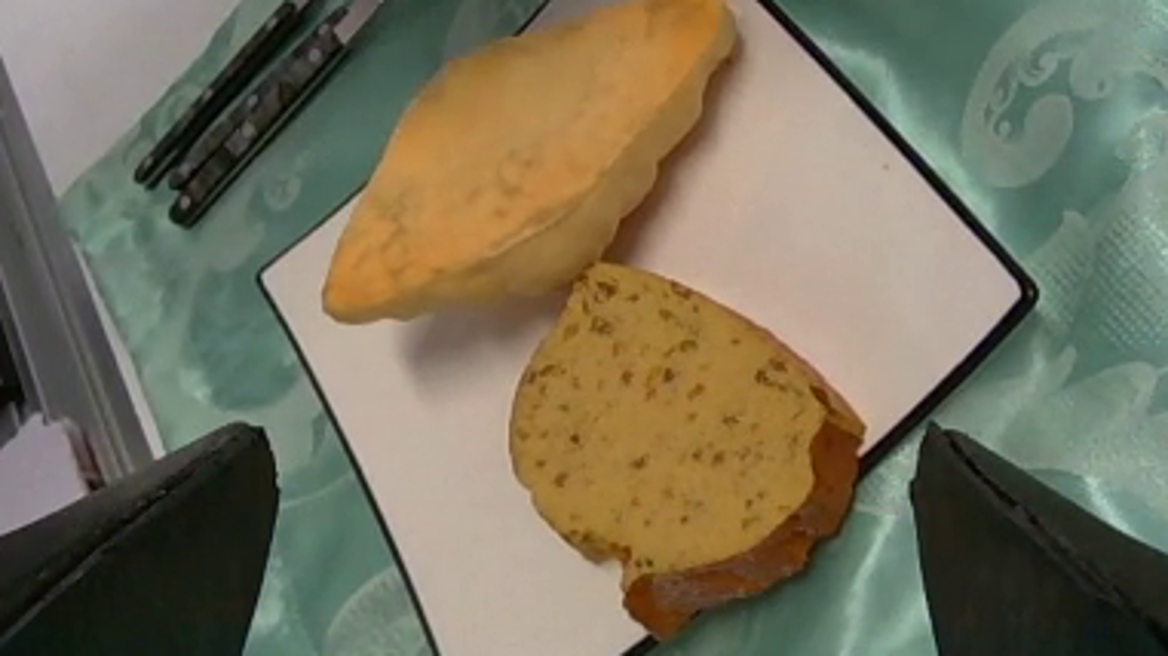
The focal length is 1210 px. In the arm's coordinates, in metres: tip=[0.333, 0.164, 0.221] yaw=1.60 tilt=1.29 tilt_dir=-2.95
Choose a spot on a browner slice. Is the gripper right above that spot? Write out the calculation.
Browner slice: pixel (675, 442)
Spot straight below the gripper: (993, 620)
Offset right in the picture ≈ -0.078 m
Offset up in the picture ≈ 0.049 m
Picture right, in the arm's axes = (cos(yaw), sin(yaw)) = (cos(1.60), sin(1.60)) = (-0.029, 1.000)
Picture up, in the arm's axes = (-sin(yaw), cos(yaw)) = (-1.000, -0.029)
Move = offset right · picture right + offset up · picture up = -0.078 · (-0.029, 1.000) + 0.049 · (-1.000, -0.029) = (-0.047, -0.079) m
New position = tip + move = (0.333, 0.164) + (-0.047, -0.079) = (0.286, 0.085) m
Length of the move = √((-0.047)² + (-0.079)²) = 0.092 m
Lined up (within 0.02 m)? 0.092 ≥ 0.02, so no
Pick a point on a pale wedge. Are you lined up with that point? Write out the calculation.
Pale wedge: pixel (538, 145)
Spot straight below the gripper: (993, 620)
Offset right in the picture ≈ -0.115 m
Offset up in the picture ≈ 0.144 m
Picture right, in the arm's axes = (cos(yaw), sin(yaw)) = (cos(1.60), sin(1.60)) = (-0.029, 1.000)
Picture up, in the arm's axes = (-sin(yaw), cos(yaw)) = (-1.000, -0.029)
Move = offset right · picture right + offset up · picture up = -0.115 · (-0.029, 1.000) + 0.144 · (-1.000, -0.029) = (-0.141, -0.119) m
New position = tip + move = (0.333, 0.164) + (-0.141, -0.119) = (0.192, 0.045) m
Length of the move = √((-0.141)² + (-0.119)²) = 0.185 m
Lined up (within 0.02 m)? 0.185 ≥ 0.02, so no
